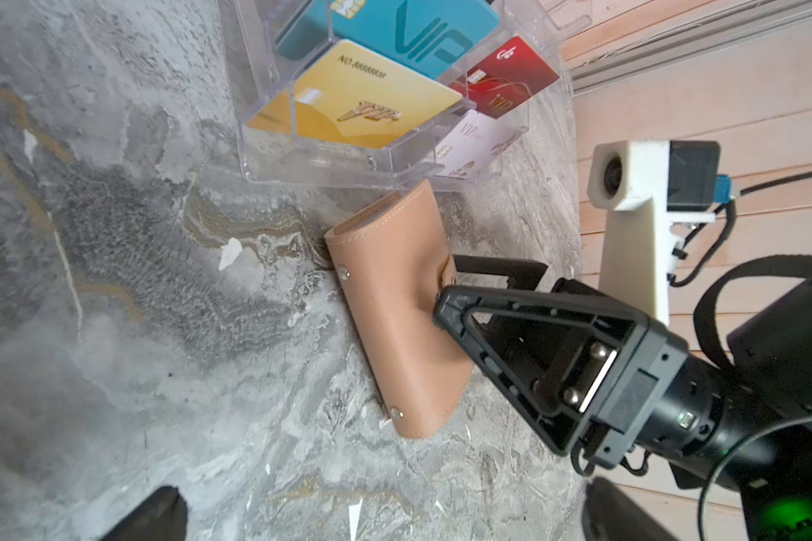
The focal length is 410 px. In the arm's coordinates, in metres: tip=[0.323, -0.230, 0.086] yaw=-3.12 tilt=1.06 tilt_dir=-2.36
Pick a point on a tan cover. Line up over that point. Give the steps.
Tan cover: pixel (390, 243)
Spot straight below the gripper: (205, 457)
Offset right in the picture ≈ 0.064 m
Offset up in the picture ≈ 0.077 m
Picture right, in the arm's axes = (cos(yaw), sin(yaw)) = (cos(-3.12), sin(-3.12)) = (-1.000, -0.022)
Picture up, in the arm's axes = (-sin(yaw), cos(yaw)) = (0.022, -1.000)
Move = offset right × picture right + offset up × picture up = 0.064 × (-1.000, -0.022) + 0.077 × (0.022, -1.000) = (-0.062, -0.078) m
Target = tip + move = (0.323, -0.230) + (-0.062, -0.078) = (0.261, -0.308) m
Distance to move = √((-0.062)² + (-0.078)²) = 0.100 m
Lined up before moving (within 0.02 m)? 0.100 ≥ 0.02, so no
